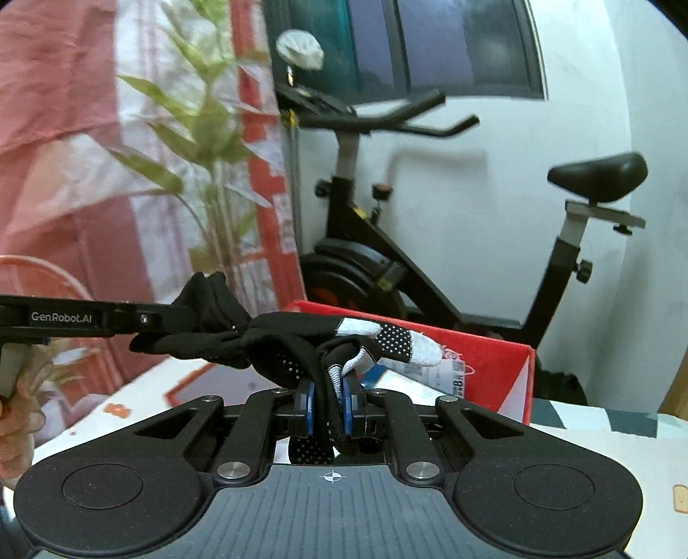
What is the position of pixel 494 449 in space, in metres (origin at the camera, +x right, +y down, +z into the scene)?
(0.039, 0.036, 0.063)

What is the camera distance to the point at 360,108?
966 mm

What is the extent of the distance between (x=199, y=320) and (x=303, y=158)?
109.1 cm

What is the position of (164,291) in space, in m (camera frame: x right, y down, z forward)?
(-0.302, -0.014, 0.529)

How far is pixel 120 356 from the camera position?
464 mm

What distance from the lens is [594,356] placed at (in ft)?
2.62

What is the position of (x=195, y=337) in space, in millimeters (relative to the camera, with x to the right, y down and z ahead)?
(-78, 22, 174)

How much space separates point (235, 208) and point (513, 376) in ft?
1.91

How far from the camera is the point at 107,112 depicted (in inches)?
13.92

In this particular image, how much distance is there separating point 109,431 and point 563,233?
91.6cm

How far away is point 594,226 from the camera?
26.88 inches

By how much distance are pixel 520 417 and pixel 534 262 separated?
798 mm

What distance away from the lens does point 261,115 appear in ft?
2.05

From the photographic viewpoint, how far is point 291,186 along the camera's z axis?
1.15 metres

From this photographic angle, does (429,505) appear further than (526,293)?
No

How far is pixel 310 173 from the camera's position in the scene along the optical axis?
45.07 inches

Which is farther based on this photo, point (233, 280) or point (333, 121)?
point (233, 280)

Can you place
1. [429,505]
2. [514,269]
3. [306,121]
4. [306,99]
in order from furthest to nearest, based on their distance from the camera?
[514,269], [306,99], [306,121], [429,505]

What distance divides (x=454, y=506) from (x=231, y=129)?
692 millimetres

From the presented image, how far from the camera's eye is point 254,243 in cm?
69.0

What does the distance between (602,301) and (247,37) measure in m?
1.22

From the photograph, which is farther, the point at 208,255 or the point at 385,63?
the point at 385,63

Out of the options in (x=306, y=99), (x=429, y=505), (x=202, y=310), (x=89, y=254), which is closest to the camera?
(x=429, y=505)
